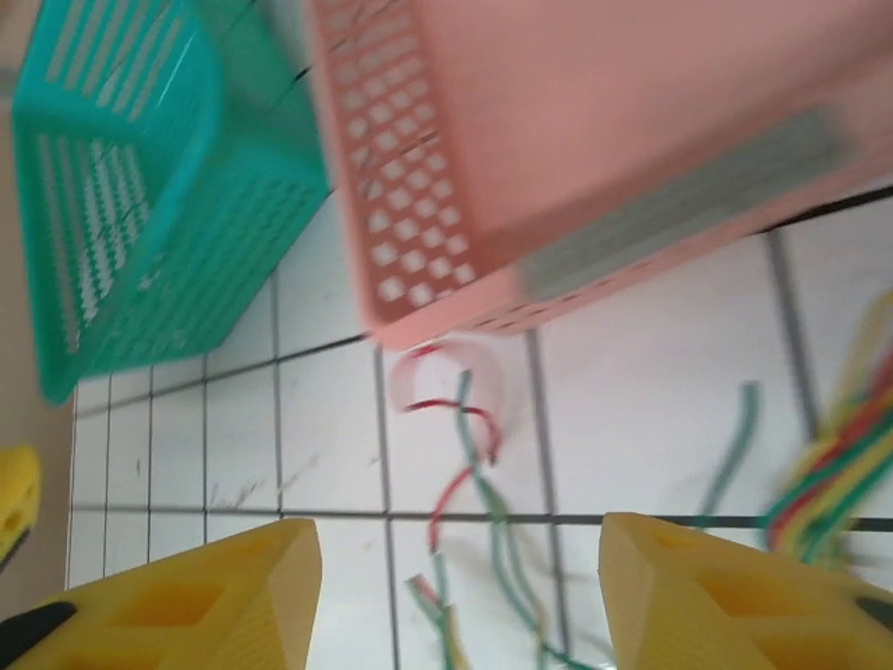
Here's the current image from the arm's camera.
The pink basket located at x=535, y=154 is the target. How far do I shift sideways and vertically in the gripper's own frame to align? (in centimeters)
3.8 cm right; 3.6 cm up.

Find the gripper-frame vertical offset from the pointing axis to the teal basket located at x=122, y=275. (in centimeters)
2.5 cm down.

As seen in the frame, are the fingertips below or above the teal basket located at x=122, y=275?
Below.

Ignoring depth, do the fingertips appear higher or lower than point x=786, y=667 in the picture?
Higher.

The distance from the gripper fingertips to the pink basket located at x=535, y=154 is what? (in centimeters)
Approx. 20.2 cm.

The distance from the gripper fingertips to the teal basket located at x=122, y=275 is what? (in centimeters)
Approx. 26.9 cm.

